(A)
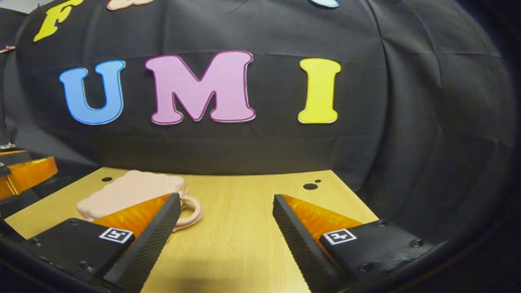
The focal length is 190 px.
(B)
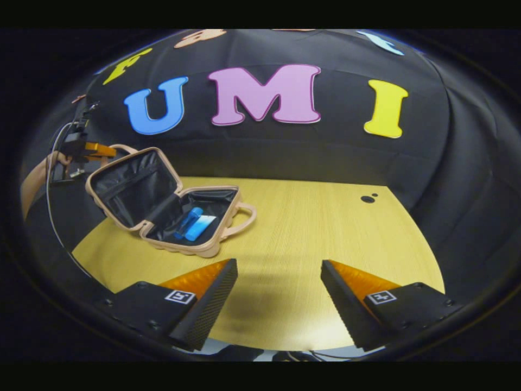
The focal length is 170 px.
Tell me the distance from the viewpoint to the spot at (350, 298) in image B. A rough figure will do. The camera depth at the spot at (350, 298) in image B is 7 centimeters.
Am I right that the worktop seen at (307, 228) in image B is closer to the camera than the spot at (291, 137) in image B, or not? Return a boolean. true
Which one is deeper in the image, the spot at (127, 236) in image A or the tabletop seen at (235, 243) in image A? Comparing the spot at (127, 236) in image A and the tabletop seen at (235, 243) in image A, the more distant object is the tabletop seen at (235, 243) in image A.
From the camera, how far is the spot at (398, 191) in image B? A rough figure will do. The image puts the spot at (398, 191) in image B at a depth of 57 centimeters.
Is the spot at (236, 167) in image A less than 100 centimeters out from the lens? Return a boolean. true
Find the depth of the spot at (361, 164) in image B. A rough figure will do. Along the camera's viewing axis, the spot at (361, 164) in image B is 55 centimeters out.
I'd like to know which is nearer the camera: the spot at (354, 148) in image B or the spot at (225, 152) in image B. The spot at (354, 148) in image B and the spot at (225, 152) in image B differ in depth, and the closer of them is the spot at (354, 148) in image B.
